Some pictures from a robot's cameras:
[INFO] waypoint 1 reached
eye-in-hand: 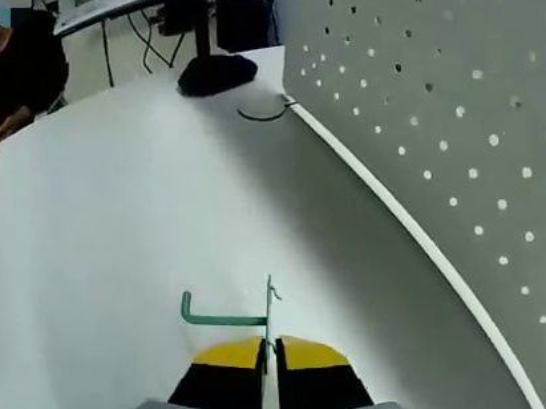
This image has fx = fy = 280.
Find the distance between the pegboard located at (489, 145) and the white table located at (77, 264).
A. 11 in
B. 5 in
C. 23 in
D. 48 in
A
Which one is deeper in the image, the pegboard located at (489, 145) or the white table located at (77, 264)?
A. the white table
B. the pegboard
A
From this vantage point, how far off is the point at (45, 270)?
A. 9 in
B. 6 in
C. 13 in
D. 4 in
B
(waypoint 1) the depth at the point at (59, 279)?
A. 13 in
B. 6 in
B
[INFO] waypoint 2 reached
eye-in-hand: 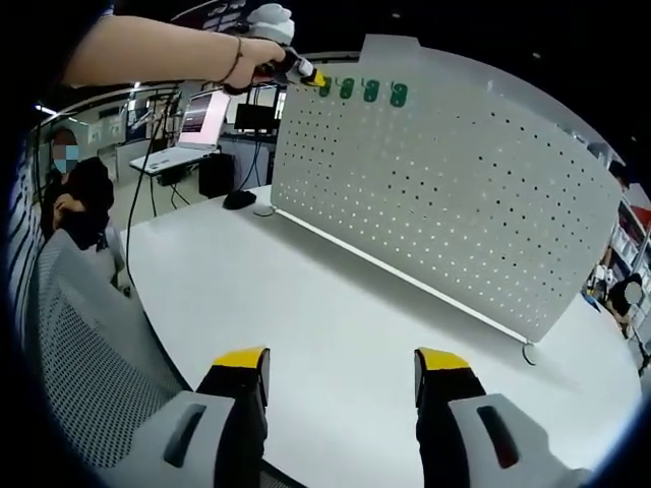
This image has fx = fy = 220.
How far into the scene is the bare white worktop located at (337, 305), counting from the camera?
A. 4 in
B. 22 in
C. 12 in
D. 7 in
C
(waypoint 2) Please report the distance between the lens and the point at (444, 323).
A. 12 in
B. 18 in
A
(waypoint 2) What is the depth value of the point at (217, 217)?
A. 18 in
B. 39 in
A
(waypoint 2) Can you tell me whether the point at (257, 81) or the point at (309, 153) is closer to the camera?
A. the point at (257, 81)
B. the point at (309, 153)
A
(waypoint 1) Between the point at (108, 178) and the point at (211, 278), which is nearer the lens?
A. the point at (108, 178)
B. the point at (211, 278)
B
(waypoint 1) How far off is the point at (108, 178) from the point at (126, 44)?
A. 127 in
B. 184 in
A
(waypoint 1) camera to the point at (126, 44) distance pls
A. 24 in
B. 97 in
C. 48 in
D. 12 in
B
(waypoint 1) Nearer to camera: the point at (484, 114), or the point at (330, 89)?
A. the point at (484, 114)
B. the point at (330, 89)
A
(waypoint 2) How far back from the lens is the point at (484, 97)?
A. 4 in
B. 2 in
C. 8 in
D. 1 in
C
